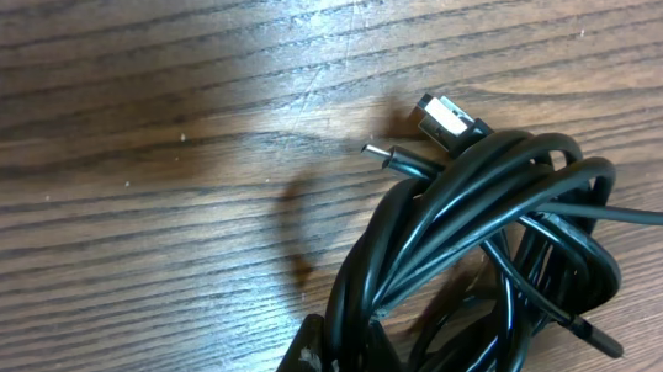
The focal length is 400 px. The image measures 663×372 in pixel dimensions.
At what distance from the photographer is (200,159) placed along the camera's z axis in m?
0.11

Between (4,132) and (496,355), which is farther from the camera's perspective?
(496,355)

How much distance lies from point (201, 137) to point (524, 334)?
12.3cm

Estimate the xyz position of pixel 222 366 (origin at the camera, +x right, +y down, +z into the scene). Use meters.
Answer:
(-0.037, 0.062, 0.137)

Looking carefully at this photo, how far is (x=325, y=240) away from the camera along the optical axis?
0.435ft

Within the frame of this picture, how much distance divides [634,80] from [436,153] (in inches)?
3.42

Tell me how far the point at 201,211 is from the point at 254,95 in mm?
37

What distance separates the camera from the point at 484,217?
9.5 cm

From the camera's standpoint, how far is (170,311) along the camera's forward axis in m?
0.12

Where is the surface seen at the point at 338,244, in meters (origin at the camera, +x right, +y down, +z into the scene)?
(0.002, 0.020, 0.134)

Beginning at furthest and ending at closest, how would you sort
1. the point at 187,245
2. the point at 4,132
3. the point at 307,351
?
the point at 187,245 → the point at 4,132 → the point at 307,351

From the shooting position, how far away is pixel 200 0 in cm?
10.2

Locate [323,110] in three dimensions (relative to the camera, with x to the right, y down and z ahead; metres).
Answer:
(-0.002, -0.022, 0.119)

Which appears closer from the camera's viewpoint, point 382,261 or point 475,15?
point 382,261

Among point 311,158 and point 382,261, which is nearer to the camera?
point 382,261

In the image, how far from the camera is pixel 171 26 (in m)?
0.10

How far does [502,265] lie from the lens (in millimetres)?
124

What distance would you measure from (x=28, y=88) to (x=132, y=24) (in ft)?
0.09

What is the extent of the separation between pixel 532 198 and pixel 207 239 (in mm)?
91

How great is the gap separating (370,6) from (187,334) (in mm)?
115

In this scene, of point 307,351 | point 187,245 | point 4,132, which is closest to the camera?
point 307,351

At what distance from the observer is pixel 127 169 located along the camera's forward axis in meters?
0.11

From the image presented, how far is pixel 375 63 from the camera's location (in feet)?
0.39
